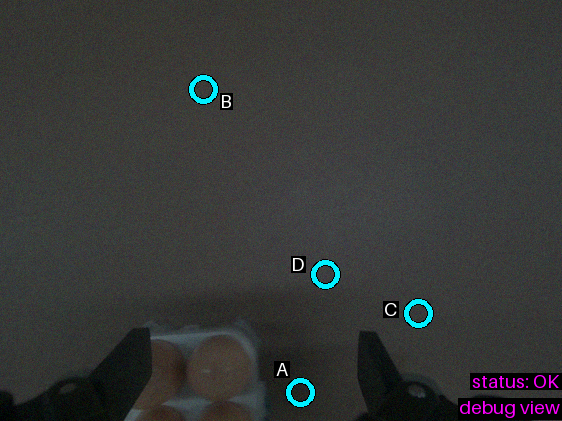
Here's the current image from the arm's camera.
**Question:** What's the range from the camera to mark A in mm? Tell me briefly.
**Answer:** Around 276 mm.

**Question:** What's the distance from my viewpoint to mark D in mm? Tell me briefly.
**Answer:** That's 285 mm.

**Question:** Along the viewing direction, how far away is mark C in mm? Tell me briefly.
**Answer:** 279 mm, roughly.

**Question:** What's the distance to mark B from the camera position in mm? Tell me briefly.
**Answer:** That's 308 mm.

